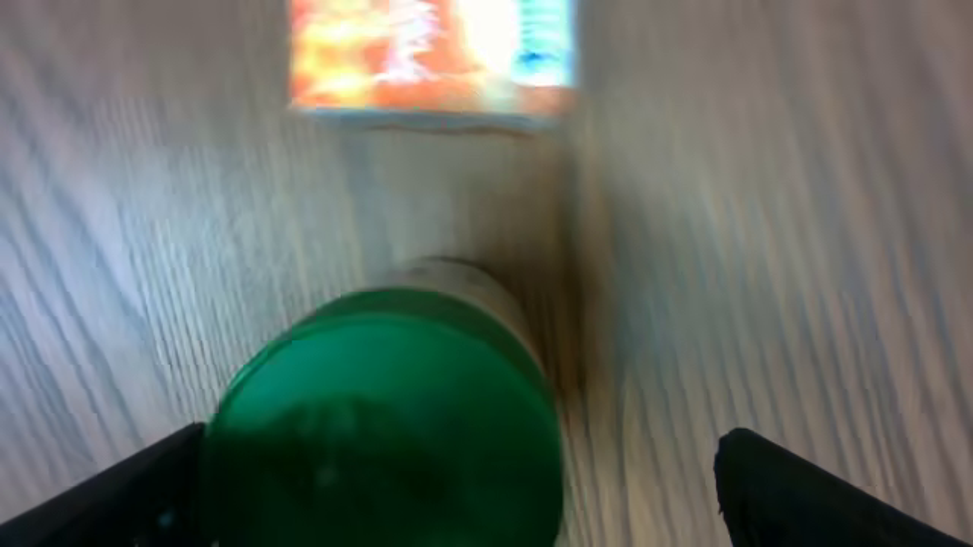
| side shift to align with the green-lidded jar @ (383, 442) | Left 0.015 m |
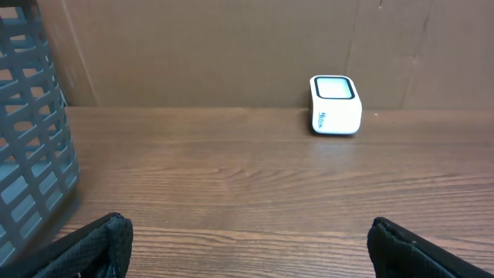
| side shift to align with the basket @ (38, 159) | Left 0.215 m |
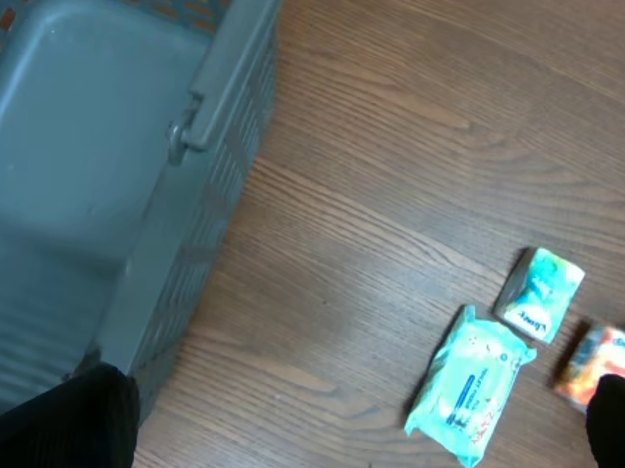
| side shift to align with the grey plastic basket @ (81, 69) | Left 0.249 m |
